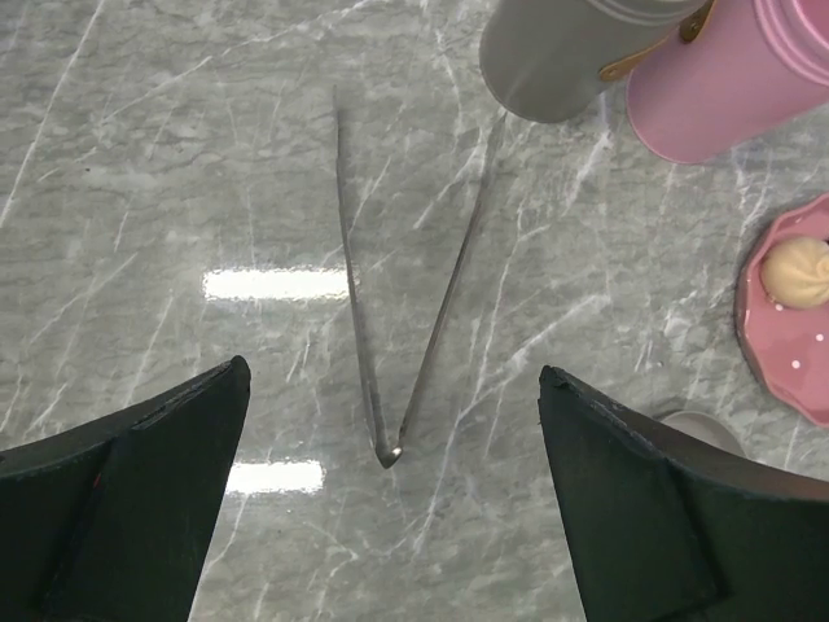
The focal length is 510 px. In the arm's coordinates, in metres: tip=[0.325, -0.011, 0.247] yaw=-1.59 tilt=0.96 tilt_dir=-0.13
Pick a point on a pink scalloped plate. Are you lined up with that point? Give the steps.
Pink scalloped plate: at (784, 342)
Going straight down, the gripper lands at: (358, 360)
Error right in the picture ≈ 0.356 m
Error up in the picture ≈ 0.016 m
Picture right, in the arm's axes = (cos(yaw), sin(yaw)) = (cos(-1.59), sin(-1.59)) = (-0.019, -1.000)
Picture up, in the arm's axes = (-sin(yaw), cos(yaw)) = (1.000, -0.019)
Move = error right × picture right + error up × picture up = 0.356 × (-0.019, -1.000) + 0.016 × (1.000, -0.019) = (0.009, -0.356) m
New position = tip + move = (0.325, -0.011) + (0.009, -0.356) = (0.334, -0.367) m
Distance to move = √(0.009² + (-0.356)²) = 0.356 m
Lined up (within 0.02 m)? 0.356 ≥ 0.02, so no
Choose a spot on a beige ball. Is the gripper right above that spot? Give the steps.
Beige ball: at (795, 264)
Going straight down, the gripper lands at: (358, 360)
Error right in the picture ≈ 0.339 m
Error up in the picture ≈ 0.077 m
Picture right, in the arm's axes = (cos(yaw), sin(yaw)) = (cos(-1.59), sin(-1.59)) = (-0.019, -1.000)
Picture up, in the arm's axes = (-sin(yaw), cos(yaw)) = (1.000, -0.019)
Move = error right × picture right + error up × picture up = 0.339 × (-0.019, -1.000) + 0.077 × (1.000, -0.019) = (0.071, -0.340) m
New position = tip + move = (0.325, -0.011) + (0.071, -0.340) = (0.396, -0.351) m
Distance to move = √(0.071² + (-0.340)²) = 0.347 m
Lined up (within 0.02 m)? 0.347 ≥ 0.02, so no
